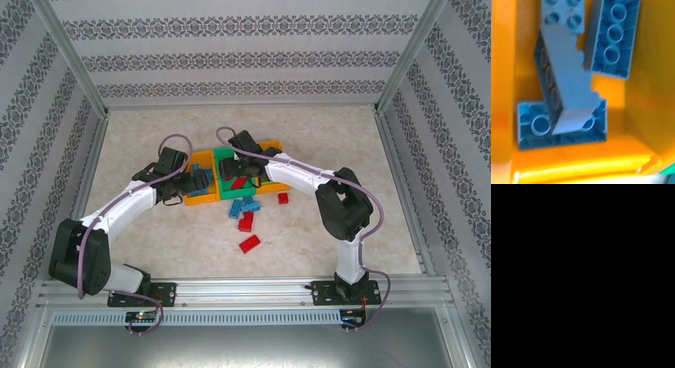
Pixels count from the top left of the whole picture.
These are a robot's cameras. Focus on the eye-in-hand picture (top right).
**Which has more distance from the camera: the spot at pixel [596, 77] or the orange bin at [665, 52]?**
The spot at pixel [596, 77]

**What's the straight distance from the orange bin at [665, 52] over to the spot at pixel [528, 144]?**
4.3 inches

**Quick sanity check: the spot at pixel [530, 76] more than 9 inches out from the camera? Return a boolean.**
False

**Could you estimate how far the spot at pixel [652, 101] is from the camera?**
6.8 inches

**Estimate the camera's range to the spot at pixel [605, 145].**
6.6 inches

**Please estimate how far the spot at pixel [628, 3] lies from the spot at pixel [658, 109].**
3.3 inches

